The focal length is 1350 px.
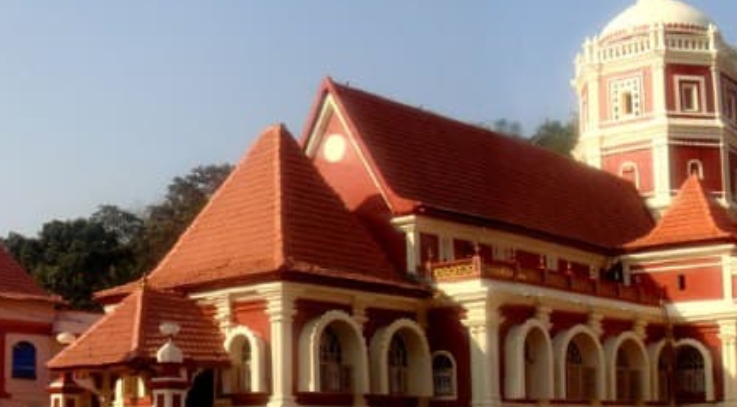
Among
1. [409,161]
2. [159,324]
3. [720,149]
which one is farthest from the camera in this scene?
[720,149]

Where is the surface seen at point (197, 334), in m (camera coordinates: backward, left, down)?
(-27.99, 3.56, 2.72)

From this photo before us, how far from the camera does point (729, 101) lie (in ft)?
152

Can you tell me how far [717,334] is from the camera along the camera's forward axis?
3712 centimetres

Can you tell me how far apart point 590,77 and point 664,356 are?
12647 millimetres

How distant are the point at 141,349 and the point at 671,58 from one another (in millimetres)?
25099

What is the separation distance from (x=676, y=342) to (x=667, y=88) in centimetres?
1055

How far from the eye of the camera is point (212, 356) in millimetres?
27692

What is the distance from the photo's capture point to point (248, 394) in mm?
27462

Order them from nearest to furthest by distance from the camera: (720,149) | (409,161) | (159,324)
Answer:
(159,324), (409,161), (720,149)

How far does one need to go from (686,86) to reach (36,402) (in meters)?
23.2

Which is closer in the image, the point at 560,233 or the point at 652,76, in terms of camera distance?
the point at 560,233

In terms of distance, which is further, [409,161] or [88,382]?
[409,161]

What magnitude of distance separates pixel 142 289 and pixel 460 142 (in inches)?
471

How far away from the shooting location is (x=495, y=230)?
3425cm

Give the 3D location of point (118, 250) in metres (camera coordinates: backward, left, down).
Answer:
(-59.73, 11.12, 2.10)

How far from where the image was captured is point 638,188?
147ft

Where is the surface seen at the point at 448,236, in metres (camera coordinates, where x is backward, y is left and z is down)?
(-32.67, -1.94, 0.80)

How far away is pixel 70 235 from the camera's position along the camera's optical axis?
194ft

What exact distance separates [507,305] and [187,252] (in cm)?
740

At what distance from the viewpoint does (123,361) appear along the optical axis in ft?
84.5

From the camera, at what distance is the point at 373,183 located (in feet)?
106

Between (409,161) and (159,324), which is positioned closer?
(159,324)
